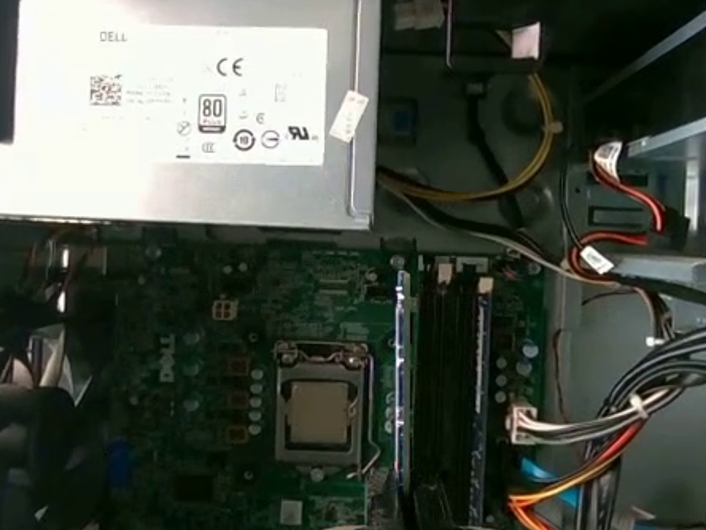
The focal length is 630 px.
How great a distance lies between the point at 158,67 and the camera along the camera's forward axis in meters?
0.20

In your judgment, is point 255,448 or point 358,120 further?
point 255,448

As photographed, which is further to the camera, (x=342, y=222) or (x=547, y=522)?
(x=547, y=522)

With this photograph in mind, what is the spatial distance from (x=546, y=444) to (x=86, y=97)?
0.26 meters

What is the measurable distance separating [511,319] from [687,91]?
151mm

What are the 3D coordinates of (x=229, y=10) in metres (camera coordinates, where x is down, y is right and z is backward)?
(-0.079, -0.038, -0.195)

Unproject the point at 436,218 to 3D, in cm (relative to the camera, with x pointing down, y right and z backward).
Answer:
(-2.4, 4.4, -32.8)

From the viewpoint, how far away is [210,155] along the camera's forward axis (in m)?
0.20

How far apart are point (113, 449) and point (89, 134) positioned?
20.5cm

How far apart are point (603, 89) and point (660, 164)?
4.9cm

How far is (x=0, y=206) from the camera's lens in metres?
0.20

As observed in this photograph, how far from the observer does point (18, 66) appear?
0.20m

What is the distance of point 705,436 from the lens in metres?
0.36

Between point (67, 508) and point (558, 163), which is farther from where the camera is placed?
point (558, 163)

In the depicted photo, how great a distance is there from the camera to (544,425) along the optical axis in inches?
11.91

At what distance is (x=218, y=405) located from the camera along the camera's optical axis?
1.128 ft

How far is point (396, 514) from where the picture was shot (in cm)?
12.9

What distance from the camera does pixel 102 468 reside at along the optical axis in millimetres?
292

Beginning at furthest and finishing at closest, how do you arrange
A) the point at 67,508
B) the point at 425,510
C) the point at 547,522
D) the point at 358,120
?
1. the point at 547,522
2. the point at 67,508
3. the point at 358,120
4. the point at 425,510

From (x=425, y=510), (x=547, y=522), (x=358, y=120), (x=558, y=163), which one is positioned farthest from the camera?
(x=558, y=163)

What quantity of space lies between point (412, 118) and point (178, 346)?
178 millimetres

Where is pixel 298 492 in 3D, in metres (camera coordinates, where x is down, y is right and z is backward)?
(0.123, -0.029, -0.344)

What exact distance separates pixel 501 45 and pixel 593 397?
228 millimetres
